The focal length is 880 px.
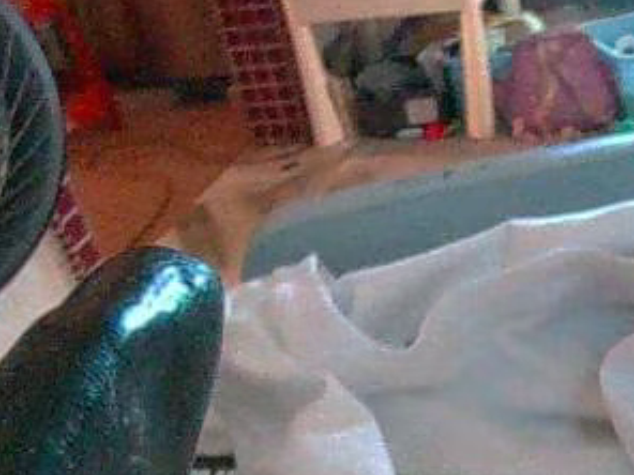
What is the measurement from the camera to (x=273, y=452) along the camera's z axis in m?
0.305

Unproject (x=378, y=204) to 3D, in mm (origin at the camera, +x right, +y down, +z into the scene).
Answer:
(33, -17, 463)

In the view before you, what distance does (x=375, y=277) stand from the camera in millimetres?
387

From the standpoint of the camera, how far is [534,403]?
0.978 feet

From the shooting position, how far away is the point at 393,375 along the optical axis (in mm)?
330

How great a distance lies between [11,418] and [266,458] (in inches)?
9.59

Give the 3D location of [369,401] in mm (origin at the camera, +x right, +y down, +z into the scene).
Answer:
(20, 61, 325)

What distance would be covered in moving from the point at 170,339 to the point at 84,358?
0.014m

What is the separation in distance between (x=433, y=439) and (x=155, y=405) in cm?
23.1

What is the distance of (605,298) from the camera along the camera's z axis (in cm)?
30.6

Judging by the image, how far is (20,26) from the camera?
1.837ft

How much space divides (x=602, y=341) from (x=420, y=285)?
0.098 meters

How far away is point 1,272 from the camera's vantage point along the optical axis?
0.585m

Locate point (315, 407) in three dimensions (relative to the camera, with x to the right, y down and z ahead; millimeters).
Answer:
(0, 60, 309)

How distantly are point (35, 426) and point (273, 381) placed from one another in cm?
26.3

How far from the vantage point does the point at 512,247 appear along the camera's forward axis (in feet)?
1.162

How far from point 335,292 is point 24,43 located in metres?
0.288

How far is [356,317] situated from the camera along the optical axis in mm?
384
